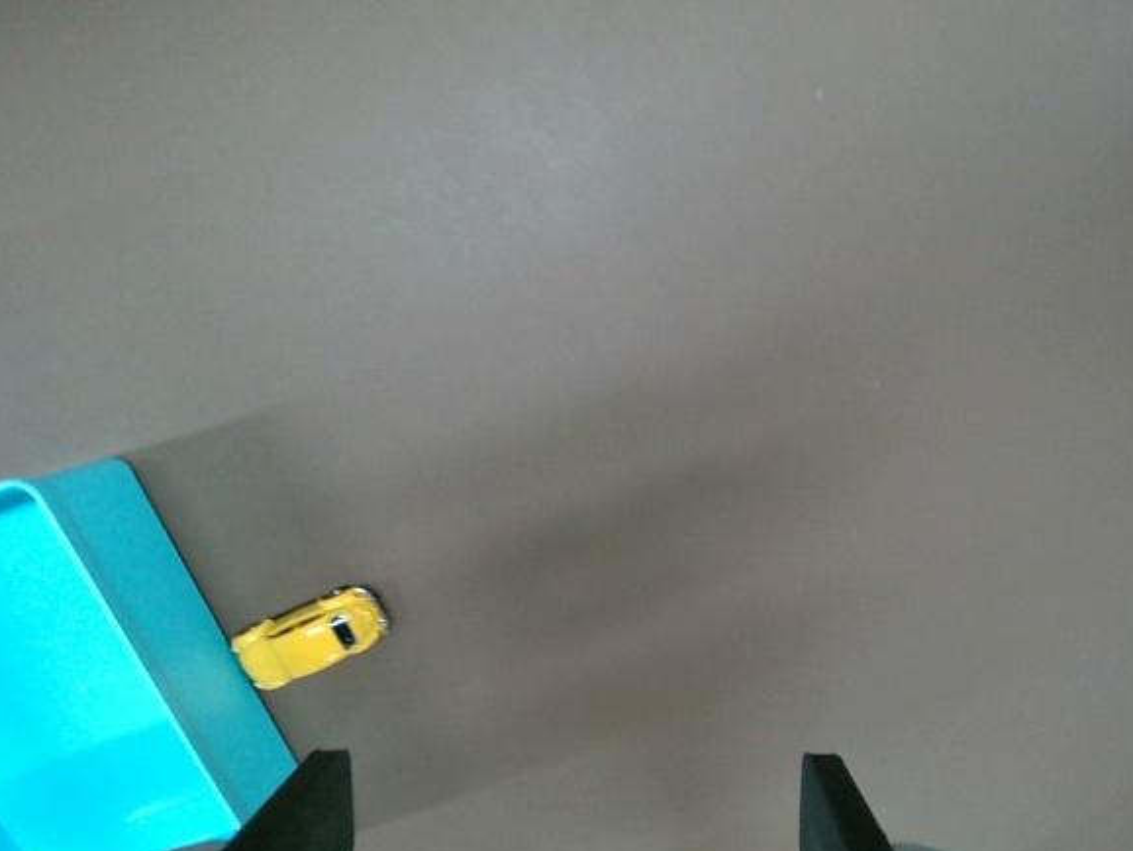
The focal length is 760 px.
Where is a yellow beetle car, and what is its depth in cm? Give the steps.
Position in the image: (332, 628)
Opposite edges: (243, 666), (384, 605)
Size in the image = sqrt((384 - 243)^2 + (666 - 605)^2) = 154 px
True size ≈ 10.6 cm
Distance from the camera = focal length * true size / size in the image = 760 * 10.6 / 154 = 52.3 cm
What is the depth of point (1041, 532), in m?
0.576
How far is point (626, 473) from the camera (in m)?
0.534
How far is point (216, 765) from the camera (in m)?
0.486
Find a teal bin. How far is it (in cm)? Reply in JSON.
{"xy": [140, 746], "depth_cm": 56.4}
